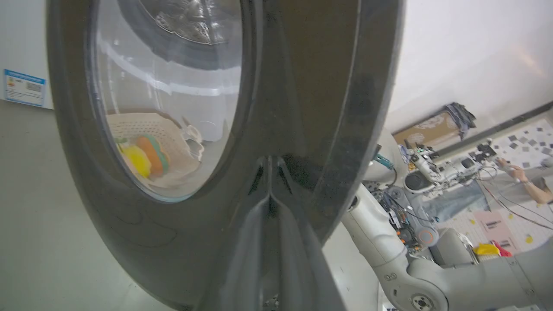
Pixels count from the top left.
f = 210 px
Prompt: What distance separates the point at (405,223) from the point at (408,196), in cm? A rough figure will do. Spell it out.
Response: Twenty-one centimetres.

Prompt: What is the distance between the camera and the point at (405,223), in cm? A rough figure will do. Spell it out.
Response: One hundred sixty-seven centimetres.

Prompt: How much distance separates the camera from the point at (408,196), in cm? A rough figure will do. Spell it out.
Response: One hundred sixty-eight centimetres.

